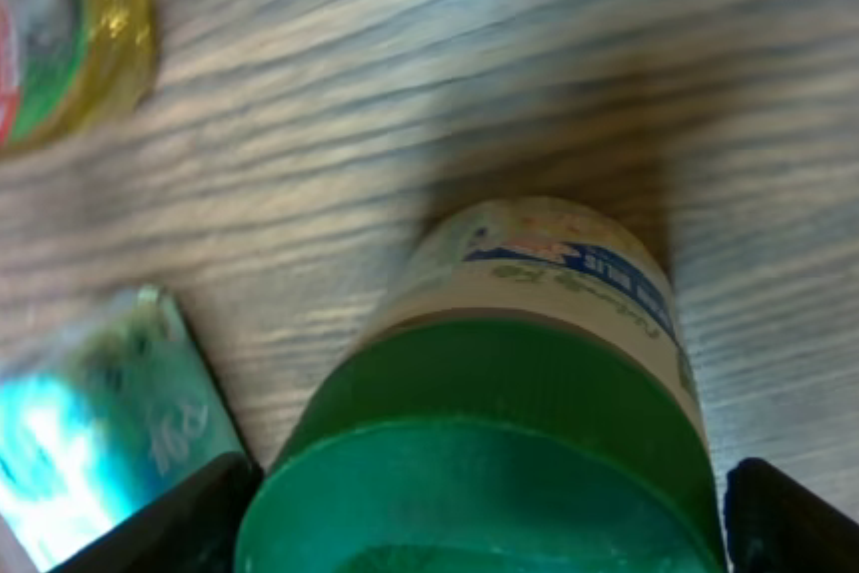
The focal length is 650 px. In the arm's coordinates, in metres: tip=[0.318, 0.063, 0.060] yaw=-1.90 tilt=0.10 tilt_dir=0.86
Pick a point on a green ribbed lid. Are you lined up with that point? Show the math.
Green ribbed lid: pixel (490, 484)
Where the gripper would land: (536, 286)
Offset right in the picture ≈ 0.000 m
Offset up in the picture ≈ 0.019 m (measured parallel to the ground, though from here the point appears below the landing spot)
Picture right, in the arm's axes = (cos(yaw), sin(yaw)) = (cos(-1.90), sin(-1.90)) = (-0.323, -0.946)
Picture up, in the arm's axes = (-sin(yaw), cos(yaw)) = (0.946, -0.323)
Move = offset right * picture right + offset up * picture up = 0.000 * (-0.323, -0.946) + 0.019 * (0.946, -0.323) = (0.018, -0.006) m
New position = tip + move = (0.318, 0.063) + (0.018, -0.006) = (0.336, 0.057) m
Distance to move = sqrt(0.018^2 + (-0.006)^2) = 0.019 m
Lined up (within 0.02 m)? 0.019 < 0.02, so yes
